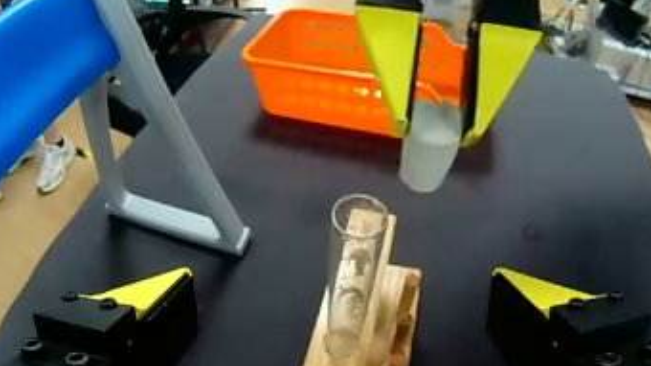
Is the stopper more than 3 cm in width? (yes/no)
No.
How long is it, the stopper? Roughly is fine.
My estimate is 3 cm.
